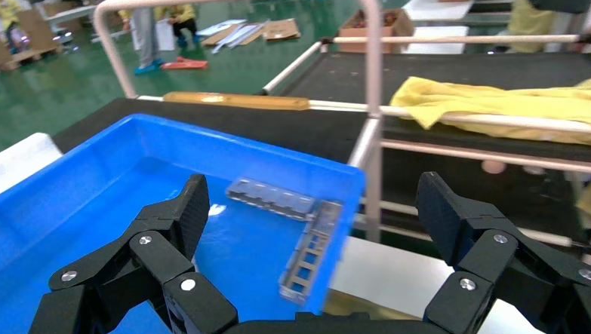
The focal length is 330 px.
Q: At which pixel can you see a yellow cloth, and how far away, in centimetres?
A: (500,96), 94.5 centimetres
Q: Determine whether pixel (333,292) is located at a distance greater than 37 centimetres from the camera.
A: Yes
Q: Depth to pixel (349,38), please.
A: 156.6 centimetres
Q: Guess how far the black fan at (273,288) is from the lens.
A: Not found
